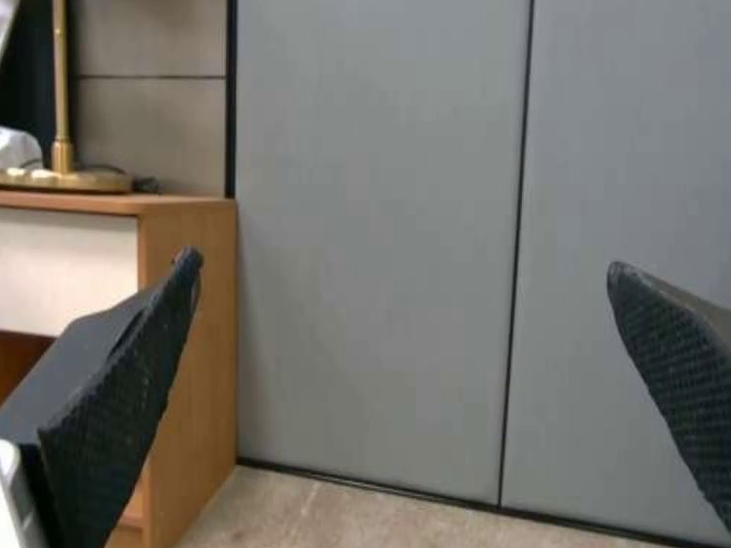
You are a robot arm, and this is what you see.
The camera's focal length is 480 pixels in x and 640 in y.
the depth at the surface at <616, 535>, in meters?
about 0.833 meters
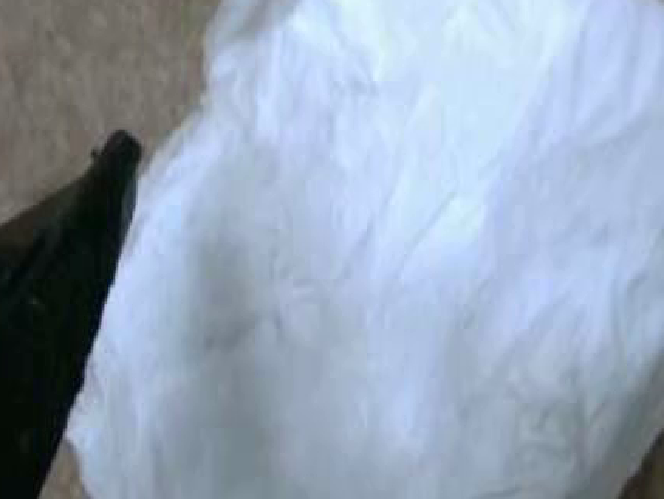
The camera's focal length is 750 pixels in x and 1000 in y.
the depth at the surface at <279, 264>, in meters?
about 0.140 meters
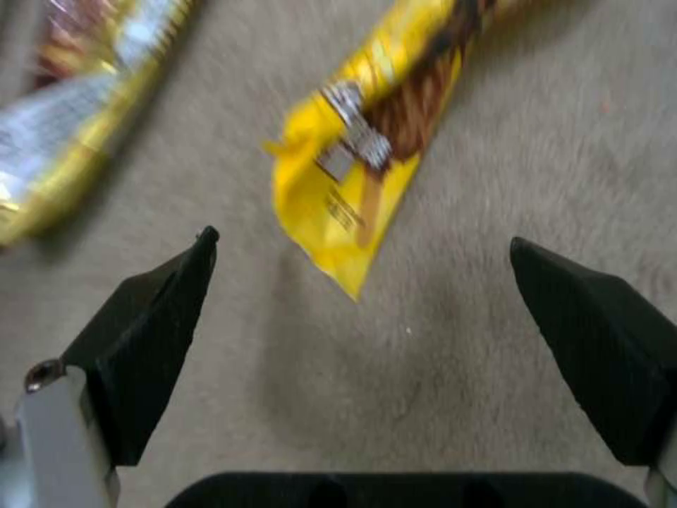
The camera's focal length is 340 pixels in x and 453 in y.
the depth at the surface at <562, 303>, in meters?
about 0.095 meters
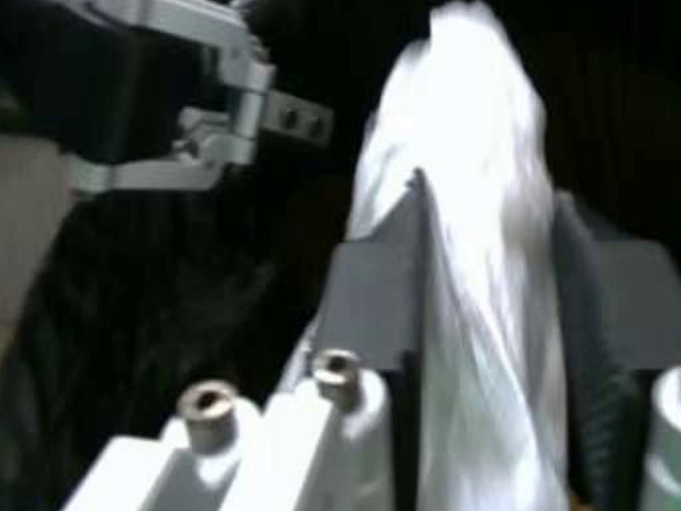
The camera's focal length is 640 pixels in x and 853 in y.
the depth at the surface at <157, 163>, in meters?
about 0.177 meters
